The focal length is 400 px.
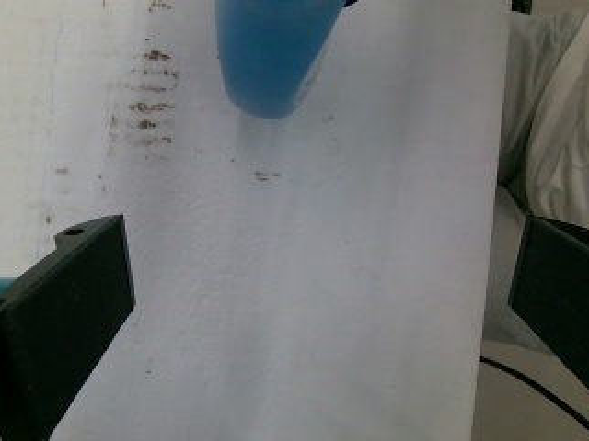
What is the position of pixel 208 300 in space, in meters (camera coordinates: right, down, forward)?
(-0.056, 0.052, 0.258)

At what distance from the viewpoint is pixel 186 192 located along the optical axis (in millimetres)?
257

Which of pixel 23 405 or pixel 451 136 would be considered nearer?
pixel 23 405

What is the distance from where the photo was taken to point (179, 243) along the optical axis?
256 mm

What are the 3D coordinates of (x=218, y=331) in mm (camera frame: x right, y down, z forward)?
(-50, 72, 258)

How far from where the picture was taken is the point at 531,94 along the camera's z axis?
15.81 inches

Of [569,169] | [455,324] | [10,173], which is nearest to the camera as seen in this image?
[10,173]

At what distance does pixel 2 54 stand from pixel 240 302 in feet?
0.713

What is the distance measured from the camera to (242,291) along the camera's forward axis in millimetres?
260

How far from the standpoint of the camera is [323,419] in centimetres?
26.5

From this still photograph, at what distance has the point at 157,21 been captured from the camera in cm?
25.6

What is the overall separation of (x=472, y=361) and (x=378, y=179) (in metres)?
0.142

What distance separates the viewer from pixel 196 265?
257 mm

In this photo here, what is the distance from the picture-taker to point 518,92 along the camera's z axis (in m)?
0.403

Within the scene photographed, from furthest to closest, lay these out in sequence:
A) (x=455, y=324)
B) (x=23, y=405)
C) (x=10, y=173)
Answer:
(x=455, y=324) > (x=10, y=173) > (x=23, y=405)

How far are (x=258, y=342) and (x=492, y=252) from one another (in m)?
0.263

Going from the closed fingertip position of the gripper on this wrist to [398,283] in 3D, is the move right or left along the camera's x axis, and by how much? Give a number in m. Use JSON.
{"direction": "right", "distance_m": 0.063}

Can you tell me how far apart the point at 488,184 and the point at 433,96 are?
0.237ft

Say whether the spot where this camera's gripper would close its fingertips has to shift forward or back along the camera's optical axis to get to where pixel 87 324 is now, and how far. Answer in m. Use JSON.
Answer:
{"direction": "back", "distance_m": 0.037}

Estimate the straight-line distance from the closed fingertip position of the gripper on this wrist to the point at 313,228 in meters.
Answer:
0.152

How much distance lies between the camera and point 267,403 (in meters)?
0.261

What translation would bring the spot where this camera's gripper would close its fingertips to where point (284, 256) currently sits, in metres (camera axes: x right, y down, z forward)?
(-0.014, 0.016, 0.150)

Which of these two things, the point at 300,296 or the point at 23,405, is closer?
the point at 23,405

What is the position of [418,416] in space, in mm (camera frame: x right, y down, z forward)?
(85, 134, 273)

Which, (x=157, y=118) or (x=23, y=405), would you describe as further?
(x=157, y=118)
